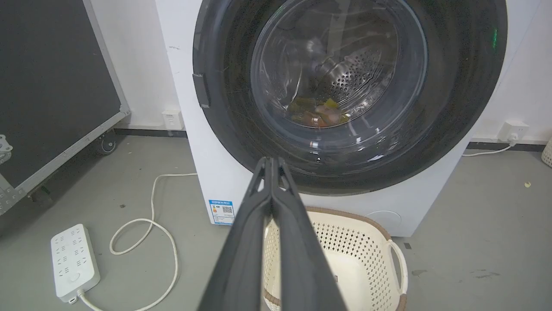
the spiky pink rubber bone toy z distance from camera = not in the image
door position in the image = [224, 112]
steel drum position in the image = [349, 77]
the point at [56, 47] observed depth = 71.2 centimetres
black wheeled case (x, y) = [52, 87]
